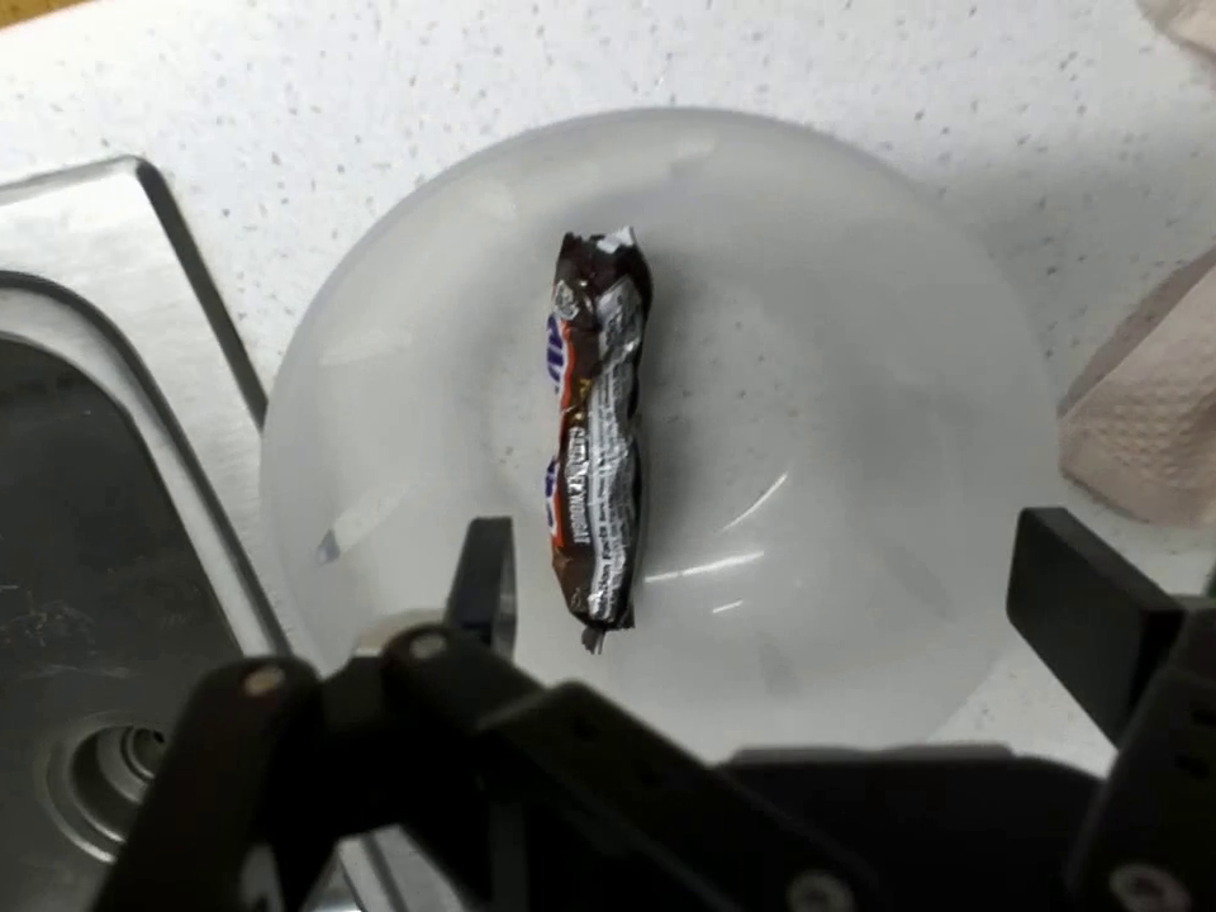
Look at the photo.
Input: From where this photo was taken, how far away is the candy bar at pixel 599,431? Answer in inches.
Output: Depth: 11.4 in.
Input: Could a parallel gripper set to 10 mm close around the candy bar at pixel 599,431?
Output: no
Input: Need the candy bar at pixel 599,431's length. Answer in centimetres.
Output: close to 13.5 cm
